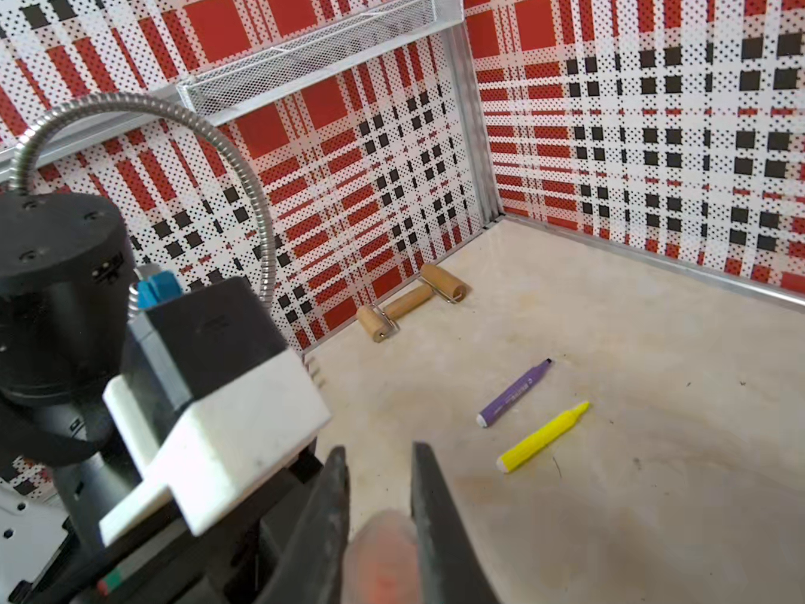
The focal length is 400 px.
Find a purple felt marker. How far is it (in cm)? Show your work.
Position in the image: (530, 378)
Endpoints: (479, 424), (550, 358)
Size in the image = √((550 - 479)² + (424 - 358)²) = 97 px
True size ≈ 12.4 cm
Distance = focal length × true size / size in the image = 400 × 12.4 / 97 = 51.1 cm
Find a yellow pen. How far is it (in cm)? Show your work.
Position in the image: (539, 440)
Endpoints: (498, 468), (590, 405)
Size in the image = √((590 - 498)² + (468 - 405)²) = 112 px
True size ≈ 12.3 cm
Distance = focal length × true size / size in the image = 400 × 12.3 / 112 = 43.9 cm
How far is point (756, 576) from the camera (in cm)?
30.2
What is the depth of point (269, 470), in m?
0.088
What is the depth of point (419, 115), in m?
0.773
